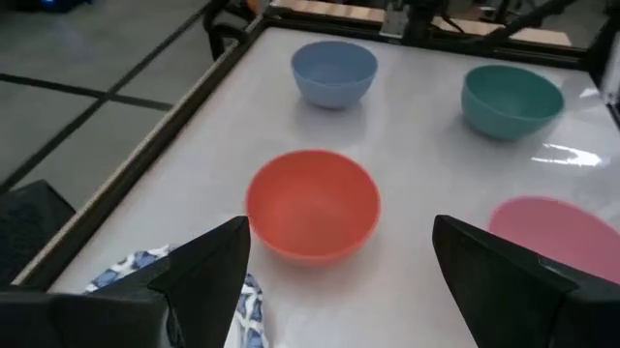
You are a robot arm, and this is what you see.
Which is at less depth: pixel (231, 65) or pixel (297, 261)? pixel (297, 261)
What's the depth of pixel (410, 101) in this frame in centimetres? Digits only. 58.4
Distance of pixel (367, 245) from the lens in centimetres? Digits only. 39.5
